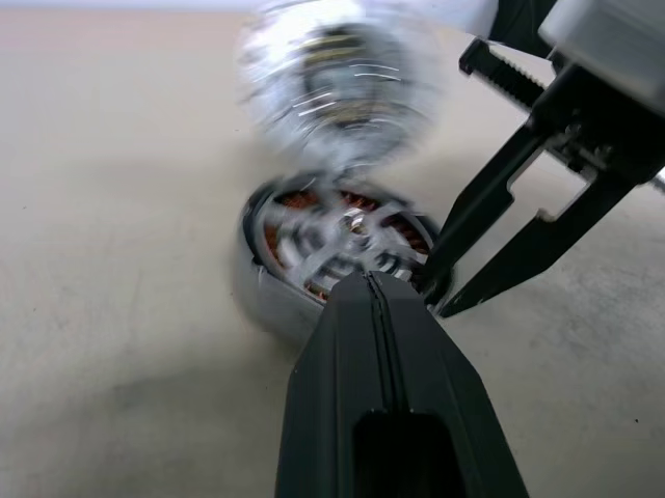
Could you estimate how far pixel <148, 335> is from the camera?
0.150 m
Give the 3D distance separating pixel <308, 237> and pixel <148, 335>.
0.072 m
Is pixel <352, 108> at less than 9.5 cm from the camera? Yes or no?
no
